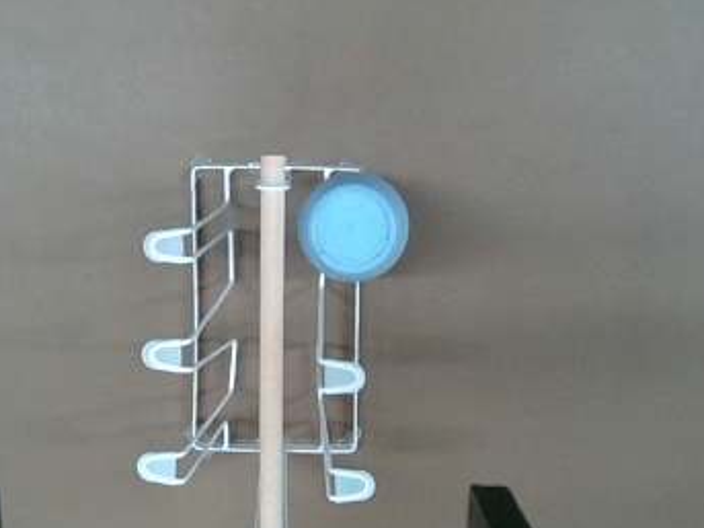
How far into the scene is the cup holder at (269, 348), counting from the camera?

18.2 in

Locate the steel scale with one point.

steel scale not visible

